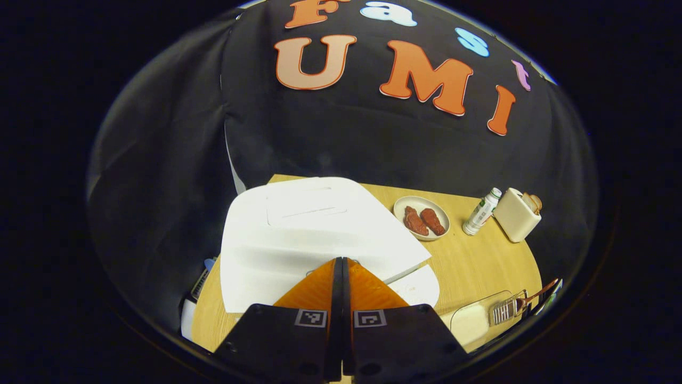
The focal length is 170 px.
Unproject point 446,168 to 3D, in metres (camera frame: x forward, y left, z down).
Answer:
(0.638, -0.456, -0.124)

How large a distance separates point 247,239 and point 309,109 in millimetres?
554

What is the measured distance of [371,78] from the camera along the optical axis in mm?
447

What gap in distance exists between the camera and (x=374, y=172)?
0.691 metres

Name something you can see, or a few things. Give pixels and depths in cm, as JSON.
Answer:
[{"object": "bottle", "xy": [481, 212], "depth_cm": 38.2}]

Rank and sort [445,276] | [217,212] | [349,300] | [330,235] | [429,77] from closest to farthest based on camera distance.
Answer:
[349,300]
[330,235]
[445,276]
[429,77]
[217,212]

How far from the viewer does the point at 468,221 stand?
0.439 meters

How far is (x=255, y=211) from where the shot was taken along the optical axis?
0.686 ft

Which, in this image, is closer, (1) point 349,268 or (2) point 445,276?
(1) point 349,268

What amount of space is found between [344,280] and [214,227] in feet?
3.062

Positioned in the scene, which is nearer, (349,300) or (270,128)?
(349,300)

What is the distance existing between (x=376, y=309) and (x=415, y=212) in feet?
1.530

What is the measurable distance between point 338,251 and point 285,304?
0.099m

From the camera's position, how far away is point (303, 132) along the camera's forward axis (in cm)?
60.8

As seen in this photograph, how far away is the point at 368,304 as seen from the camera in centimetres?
7.6

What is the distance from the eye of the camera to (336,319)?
0.062 m

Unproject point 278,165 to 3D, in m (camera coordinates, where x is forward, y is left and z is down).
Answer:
(0.726, 0.285, -0.142)

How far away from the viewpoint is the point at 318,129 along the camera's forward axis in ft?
1.956
